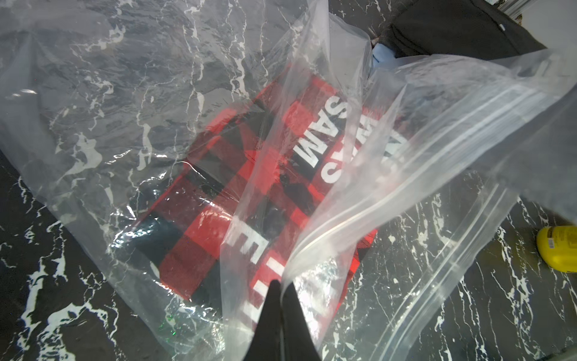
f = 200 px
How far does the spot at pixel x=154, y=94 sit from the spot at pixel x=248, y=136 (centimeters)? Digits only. 12
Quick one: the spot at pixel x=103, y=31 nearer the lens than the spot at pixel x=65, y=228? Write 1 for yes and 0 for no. 0
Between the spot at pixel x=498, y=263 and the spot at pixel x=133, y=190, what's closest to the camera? spot at pixel x=133, y=190
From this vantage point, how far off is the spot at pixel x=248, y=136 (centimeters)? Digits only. 26
